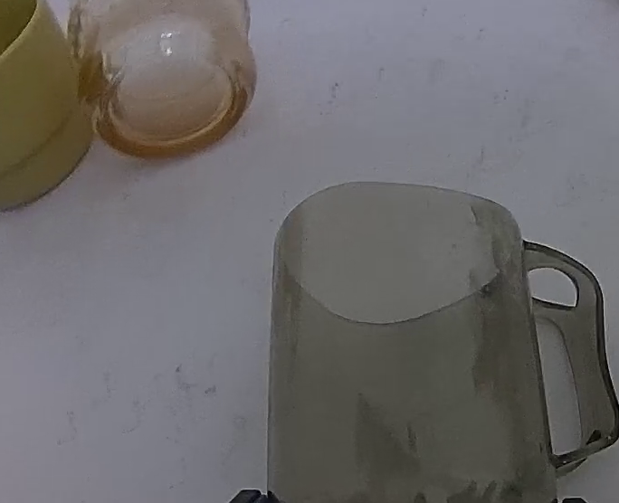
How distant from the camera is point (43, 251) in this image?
0.983ft

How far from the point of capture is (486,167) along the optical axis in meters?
0.26

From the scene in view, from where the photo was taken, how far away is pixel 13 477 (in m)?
0.24

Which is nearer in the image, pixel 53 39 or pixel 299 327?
pixel 299 327

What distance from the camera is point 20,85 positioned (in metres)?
0.26

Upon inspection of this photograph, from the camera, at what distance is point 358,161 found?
277 millimetres

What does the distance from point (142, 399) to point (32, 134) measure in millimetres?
128

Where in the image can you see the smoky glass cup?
[404,376]

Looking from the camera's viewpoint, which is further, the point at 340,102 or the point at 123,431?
the point at 340,102

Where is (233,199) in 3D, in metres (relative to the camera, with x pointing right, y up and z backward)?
(-0.032, 0.022, -0.284)

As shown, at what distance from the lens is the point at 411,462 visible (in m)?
0.12

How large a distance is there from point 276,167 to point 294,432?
0.17m

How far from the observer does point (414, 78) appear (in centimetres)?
29.5

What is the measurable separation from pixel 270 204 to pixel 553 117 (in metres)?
0.12

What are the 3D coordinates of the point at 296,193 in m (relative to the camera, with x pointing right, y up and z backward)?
(-0.006, 0.024, -0.276)

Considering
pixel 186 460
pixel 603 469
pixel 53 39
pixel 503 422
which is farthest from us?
pixel 53 39

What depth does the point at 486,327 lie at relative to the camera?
13.7 cm

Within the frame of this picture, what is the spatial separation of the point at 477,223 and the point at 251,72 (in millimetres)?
161
